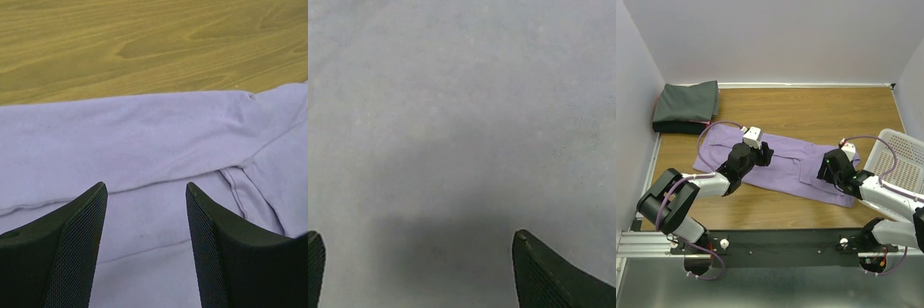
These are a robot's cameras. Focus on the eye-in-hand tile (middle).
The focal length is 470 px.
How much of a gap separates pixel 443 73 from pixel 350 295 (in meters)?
0.094

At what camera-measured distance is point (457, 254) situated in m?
0.174

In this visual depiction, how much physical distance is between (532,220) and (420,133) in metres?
0.051

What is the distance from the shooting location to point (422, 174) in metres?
0.174

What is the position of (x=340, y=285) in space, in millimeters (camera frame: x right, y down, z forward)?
(-49, 53, 183)

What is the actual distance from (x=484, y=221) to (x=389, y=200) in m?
0.037

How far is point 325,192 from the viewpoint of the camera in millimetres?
180

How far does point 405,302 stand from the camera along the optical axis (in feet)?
0.586

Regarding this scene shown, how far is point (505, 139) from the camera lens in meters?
0.168

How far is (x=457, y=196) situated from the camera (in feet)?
0.565

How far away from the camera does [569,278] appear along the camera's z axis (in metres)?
0.104

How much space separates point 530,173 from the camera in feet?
0.549

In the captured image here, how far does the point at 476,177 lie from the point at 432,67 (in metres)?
0.043

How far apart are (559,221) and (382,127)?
0.239 ft

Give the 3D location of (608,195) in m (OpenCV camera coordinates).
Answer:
(0.050, 0.014, 0.164)

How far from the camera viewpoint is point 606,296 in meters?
0.092

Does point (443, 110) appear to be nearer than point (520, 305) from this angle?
No

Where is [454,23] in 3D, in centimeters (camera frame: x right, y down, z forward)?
(-0.3, -4.6, 16.8)

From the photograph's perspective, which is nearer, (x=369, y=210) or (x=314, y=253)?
(x=314, y=253)

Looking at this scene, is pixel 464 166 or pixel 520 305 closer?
pixel 520 305
